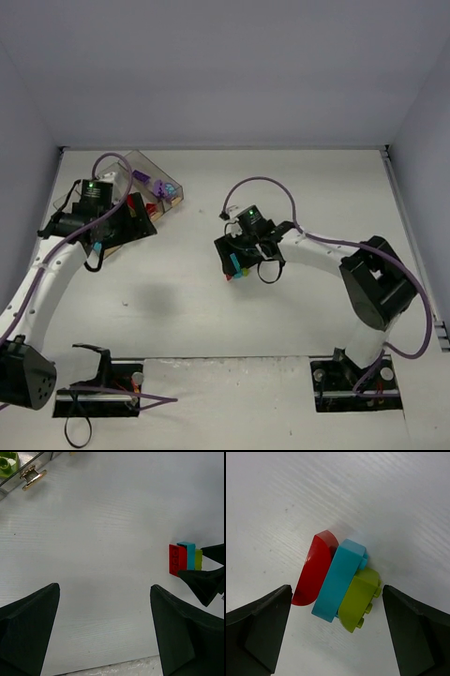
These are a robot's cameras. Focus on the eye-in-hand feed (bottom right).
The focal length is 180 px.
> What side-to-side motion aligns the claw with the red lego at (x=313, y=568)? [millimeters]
left by 17mm
